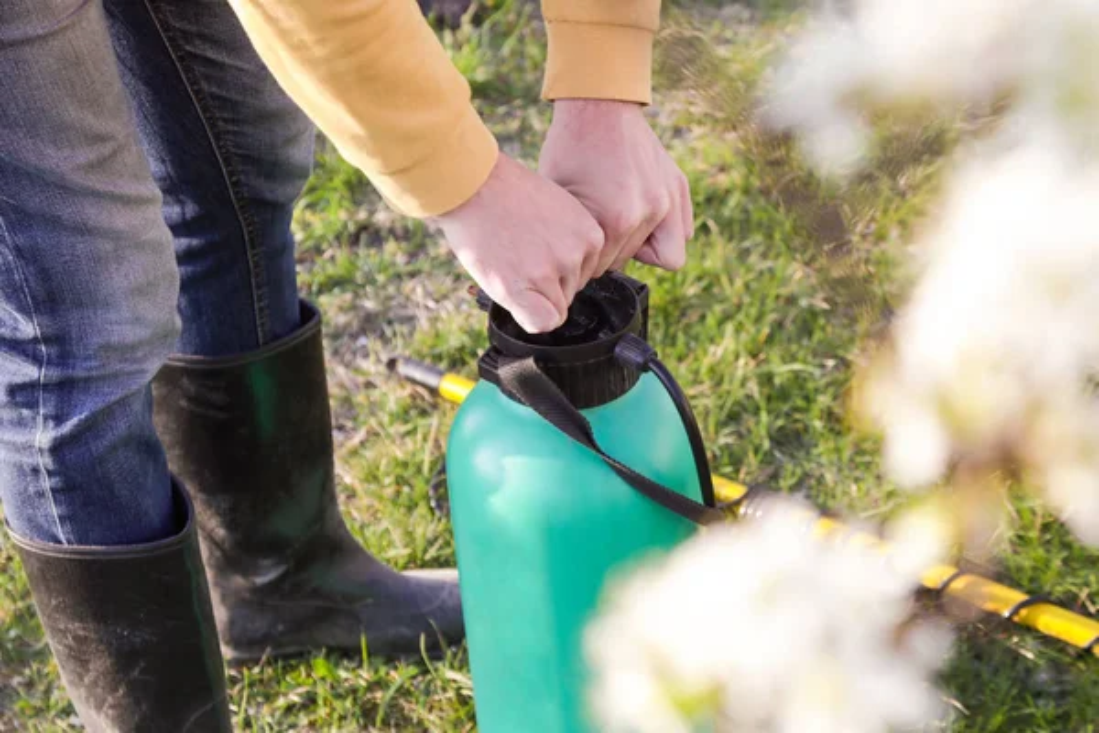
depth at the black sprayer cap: 1.45 m
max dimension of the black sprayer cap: 0.13 m
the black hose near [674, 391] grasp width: 0.01 m
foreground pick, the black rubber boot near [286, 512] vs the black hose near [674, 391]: the black hose
